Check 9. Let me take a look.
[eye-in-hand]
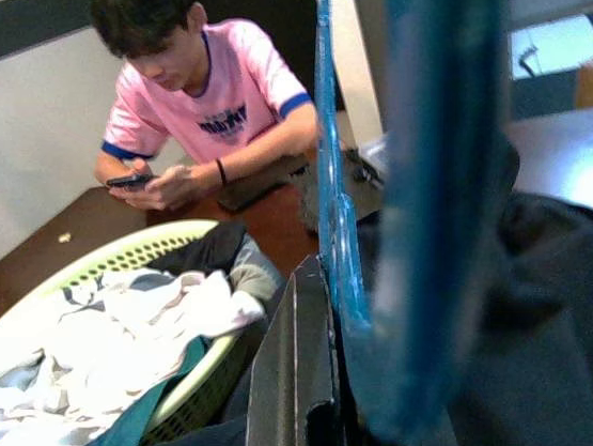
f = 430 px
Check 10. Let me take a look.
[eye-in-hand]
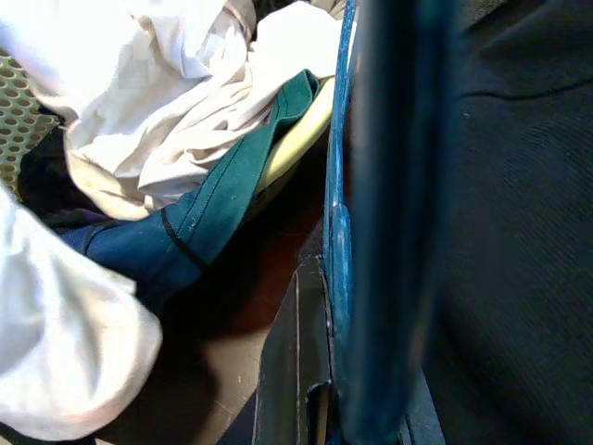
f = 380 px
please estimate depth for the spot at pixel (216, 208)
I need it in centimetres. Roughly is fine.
18 centimeters
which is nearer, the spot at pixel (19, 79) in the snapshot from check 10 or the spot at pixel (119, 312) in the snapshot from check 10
the spot at pixel (119, 312) in the snapshot from check 10
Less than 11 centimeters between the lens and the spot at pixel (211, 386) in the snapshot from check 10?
no
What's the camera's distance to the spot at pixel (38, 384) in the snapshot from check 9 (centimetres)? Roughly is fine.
39 centimeters
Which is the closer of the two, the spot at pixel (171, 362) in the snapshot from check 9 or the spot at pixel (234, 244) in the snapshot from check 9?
the spot at pixel (171, 362) in the snapshot from check 9
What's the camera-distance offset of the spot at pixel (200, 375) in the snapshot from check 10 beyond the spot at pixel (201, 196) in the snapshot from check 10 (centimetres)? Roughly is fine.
5 centimeters
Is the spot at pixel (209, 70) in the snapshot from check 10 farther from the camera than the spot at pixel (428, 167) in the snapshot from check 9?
yes
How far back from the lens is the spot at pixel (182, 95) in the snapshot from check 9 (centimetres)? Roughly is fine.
91 centimeters
